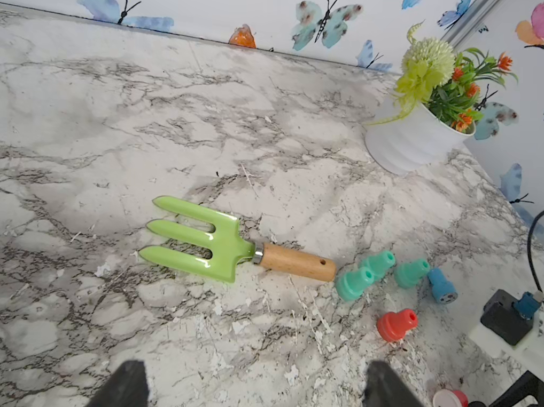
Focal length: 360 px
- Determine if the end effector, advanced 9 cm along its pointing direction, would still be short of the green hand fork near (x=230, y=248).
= Yes
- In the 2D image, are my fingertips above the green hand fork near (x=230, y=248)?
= No
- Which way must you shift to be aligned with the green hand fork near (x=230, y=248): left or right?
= left
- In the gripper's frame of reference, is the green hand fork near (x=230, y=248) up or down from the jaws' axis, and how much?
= 13.2 cm down
